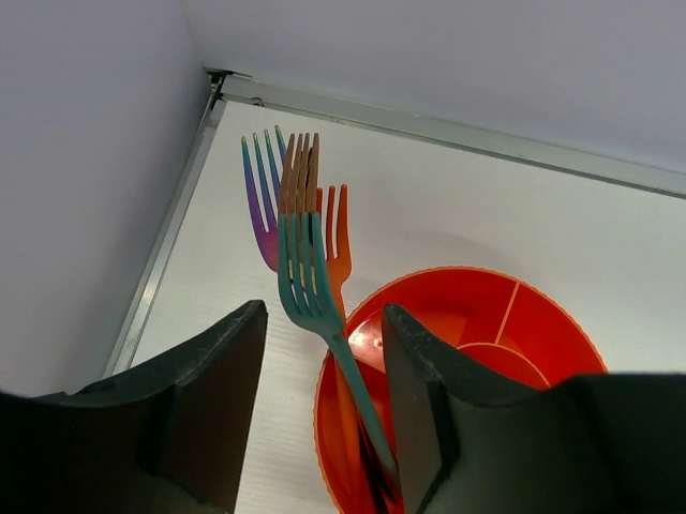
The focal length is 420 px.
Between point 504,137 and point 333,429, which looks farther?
point 504,137

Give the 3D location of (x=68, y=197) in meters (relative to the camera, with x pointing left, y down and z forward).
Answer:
(0.161, -0.039, 0.247)

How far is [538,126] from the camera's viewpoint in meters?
0.354

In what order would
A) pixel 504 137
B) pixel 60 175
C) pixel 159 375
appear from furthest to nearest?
1. pixel 504 137
2. pixel 60 175
3. pixel 159 375

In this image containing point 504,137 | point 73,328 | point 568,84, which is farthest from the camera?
point 504,137

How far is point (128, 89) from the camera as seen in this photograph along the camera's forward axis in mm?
283

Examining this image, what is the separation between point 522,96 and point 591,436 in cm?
35.2

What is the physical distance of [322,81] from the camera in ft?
1.184

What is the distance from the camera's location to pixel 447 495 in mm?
70

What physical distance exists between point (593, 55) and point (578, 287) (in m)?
0.164

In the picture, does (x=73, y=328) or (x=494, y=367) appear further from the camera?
(x=73, y=328)

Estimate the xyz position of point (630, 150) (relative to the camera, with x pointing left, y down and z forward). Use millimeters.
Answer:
(-249, -96, 353)

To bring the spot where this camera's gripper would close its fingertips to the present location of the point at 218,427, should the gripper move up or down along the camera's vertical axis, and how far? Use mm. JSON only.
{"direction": "down", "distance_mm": 21}

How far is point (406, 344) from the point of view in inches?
4.00

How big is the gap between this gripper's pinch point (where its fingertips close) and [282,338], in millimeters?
159

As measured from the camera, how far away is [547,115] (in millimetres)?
339

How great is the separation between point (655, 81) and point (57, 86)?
14.79 inches

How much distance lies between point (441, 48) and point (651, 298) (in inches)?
9.77

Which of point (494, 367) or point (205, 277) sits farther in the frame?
point (205, 277)

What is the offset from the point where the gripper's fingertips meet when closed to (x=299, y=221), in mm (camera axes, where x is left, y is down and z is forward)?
(9, -32, 3)

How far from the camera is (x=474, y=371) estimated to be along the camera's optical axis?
0.276 feet

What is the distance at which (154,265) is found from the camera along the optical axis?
0.320 metres

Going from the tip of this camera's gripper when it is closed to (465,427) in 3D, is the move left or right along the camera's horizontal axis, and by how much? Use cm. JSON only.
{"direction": "right", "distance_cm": 2.2}

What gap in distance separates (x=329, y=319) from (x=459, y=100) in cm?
26.5

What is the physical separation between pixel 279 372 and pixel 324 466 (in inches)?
4.39

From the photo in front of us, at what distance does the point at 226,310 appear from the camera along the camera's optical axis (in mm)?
306

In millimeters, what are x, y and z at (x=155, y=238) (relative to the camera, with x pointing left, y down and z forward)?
(149, -20, 339)
